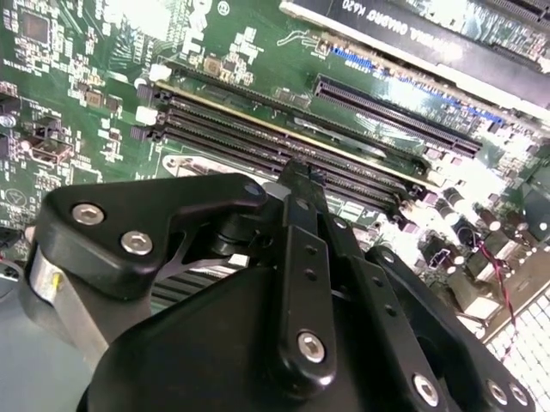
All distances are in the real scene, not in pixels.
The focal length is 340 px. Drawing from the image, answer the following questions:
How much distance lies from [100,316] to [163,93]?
11.6 cm

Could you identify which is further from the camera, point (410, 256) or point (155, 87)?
point (410, 256)

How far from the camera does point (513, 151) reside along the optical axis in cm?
18.0

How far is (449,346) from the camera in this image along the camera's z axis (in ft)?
0.29

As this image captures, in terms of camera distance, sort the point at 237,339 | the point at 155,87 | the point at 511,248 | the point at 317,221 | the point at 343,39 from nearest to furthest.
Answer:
the point at 237,339, the point at 343,39, the point at 317,221, the point at 155,87, the point at 511,248

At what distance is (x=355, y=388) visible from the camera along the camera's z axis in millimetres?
67

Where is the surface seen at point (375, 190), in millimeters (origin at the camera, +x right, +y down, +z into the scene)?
(57, -8, 188)

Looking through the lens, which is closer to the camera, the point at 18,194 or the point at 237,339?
the point at 237,339

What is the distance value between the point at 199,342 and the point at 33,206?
0.656 feet

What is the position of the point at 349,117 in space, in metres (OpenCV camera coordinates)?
(0.038, -0.044, 0.172)

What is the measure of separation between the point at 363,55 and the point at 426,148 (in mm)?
104

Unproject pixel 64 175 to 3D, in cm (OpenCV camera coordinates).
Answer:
(-12.1, -1.7, 19.5)

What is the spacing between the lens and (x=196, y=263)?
0.10 metres

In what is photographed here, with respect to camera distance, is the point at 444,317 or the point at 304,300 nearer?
the point at 304,300

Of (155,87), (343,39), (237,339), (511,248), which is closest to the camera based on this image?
(237,339)

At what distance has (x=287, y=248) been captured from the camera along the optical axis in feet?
0.29

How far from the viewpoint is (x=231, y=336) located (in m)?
0.07

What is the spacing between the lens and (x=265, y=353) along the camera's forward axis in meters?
0.07

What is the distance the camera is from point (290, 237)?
9.3 centimetres

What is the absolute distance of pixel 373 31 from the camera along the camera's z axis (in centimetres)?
9.2

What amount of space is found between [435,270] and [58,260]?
0.22m

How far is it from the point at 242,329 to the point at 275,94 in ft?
0.42

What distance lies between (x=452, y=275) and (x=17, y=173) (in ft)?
0.90
